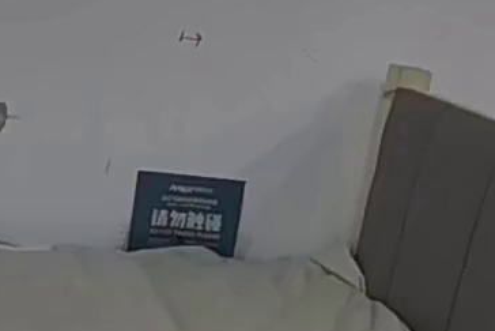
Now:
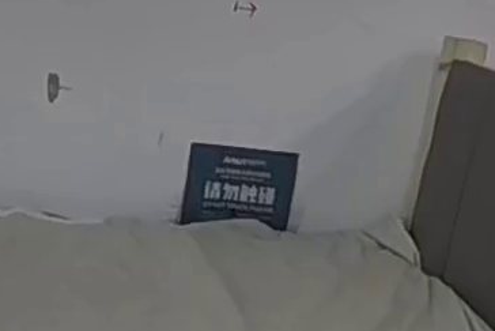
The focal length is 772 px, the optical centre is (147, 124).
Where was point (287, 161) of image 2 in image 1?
[234, 188]
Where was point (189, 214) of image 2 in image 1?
[136, 241]
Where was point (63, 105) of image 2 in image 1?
[9, 133]
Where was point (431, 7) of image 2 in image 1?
[375, 35]
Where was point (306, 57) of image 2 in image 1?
[252, 86]
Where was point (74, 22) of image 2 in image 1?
[21, 51]
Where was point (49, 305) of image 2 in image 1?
out of view
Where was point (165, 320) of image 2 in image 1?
out of view
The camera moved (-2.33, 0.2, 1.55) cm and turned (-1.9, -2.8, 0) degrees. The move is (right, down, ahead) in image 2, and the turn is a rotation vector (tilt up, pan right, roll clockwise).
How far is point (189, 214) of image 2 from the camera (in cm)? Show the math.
Match in image 1: (136, 241)
Lens distortion: small
Without the rotation = (136, 241) rotated by (1.9, 2.8, 0) degrees = (174, 215)
Parallax in x = 174 - 189 = -15 px
Pixels from centre = 174 - 147 = 27 px
Depth = (focal length × move right - pixels from centre × move ahead) / parallax = (772 × (-2.33) - 27 × 1.55) / (-15) = (-1798.76 - 41.85) / (-15) = -1840.61 / (-15) = 122.7 cm
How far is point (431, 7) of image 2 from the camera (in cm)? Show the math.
Match in image 1: (375, 35)
Lens distortion: too large to triangulate
Depth ≈ 119.3 cm
